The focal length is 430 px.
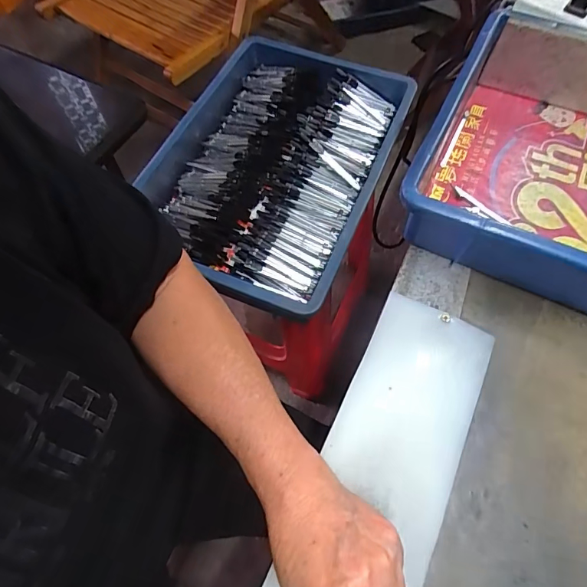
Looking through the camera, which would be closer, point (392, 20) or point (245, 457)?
point (245, 457)

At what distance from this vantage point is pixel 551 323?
37.2 cm

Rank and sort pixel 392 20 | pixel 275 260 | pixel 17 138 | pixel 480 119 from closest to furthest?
pixel 17 138, pixel 480 119, pixel 275 260, pixel 392 20

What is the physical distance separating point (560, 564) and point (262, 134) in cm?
56.0

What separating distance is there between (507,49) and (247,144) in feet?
1.098

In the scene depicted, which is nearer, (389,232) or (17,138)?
(17,138)

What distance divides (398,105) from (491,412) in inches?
19.22

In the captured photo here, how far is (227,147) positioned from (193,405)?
1.383 ft

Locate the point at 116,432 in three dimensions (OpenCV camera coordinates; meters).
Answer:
(-0.106, 0.083, 0.258)

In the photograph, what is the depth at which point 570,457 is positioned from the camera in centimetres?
32.3

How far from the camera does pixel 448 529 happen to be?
11.90 inches

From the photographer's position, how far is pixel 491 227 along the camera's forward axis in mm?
327

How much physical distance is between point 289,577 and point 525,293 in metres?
0.294

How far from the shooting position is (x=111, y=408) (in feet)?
0.828

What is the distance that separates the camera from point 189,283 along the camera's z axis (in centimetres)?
32.8

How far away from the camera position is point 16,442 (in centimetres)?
19.9

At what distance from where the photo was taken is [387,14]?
4.229ft

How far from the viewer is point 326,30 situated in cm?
121.8

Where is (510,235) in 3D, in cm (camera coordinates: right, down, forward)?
(16.3, -4.3, 32.5)

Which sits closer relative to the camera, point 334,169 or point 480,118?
point 480,118

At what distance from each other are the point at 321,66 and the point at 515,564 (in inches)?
25.06

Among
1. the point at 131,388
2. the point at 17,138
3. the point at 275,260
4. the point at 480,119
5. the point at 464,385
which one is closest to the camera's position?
the point at 17,138

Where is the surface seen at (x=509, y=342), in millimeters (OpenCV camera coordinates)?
(181, 41, 362)
